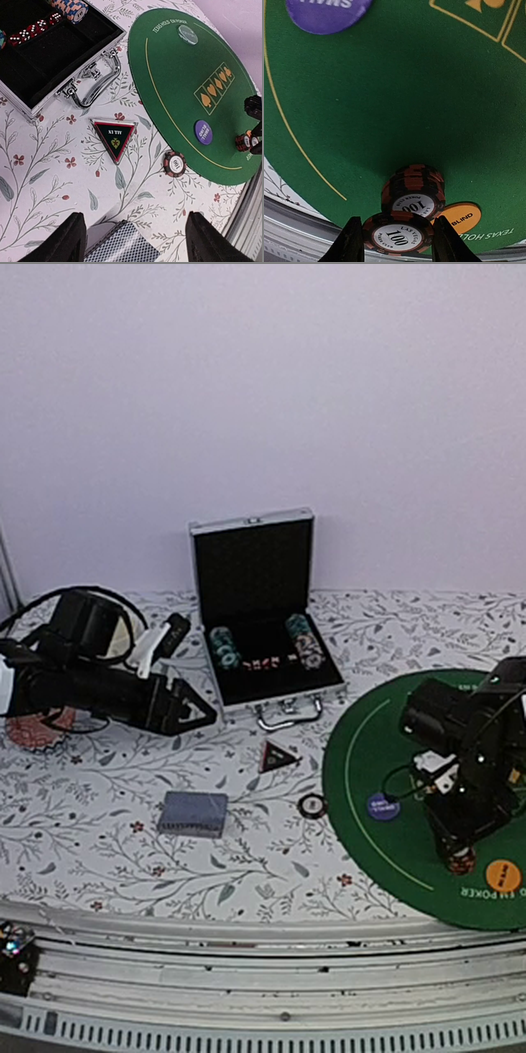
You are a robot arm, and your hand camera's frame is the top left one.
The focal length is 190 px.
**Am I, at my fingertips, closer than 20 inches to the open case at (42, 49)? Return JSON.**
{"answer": true}

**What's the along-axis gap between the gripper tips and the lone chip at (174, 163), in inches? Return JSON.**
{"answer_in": 6.6}

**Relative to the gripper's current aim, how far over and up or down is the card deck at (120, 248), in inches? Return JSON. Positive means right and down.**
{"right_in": -0.7, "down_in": 4.5}

